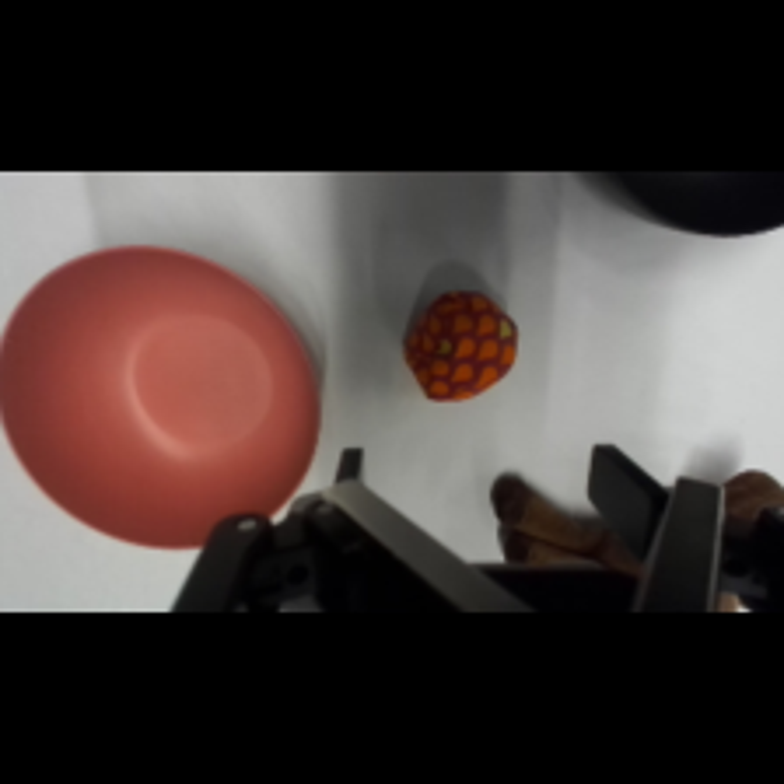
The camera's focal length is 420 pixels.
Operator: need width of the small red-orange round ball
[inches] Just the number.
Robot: 2.6
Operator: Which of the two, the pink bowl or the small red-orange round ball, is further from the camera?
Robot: pink bowl
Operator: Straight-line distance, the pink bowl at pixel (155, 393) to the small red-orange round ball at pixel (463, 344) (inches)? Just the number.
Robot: 8.3
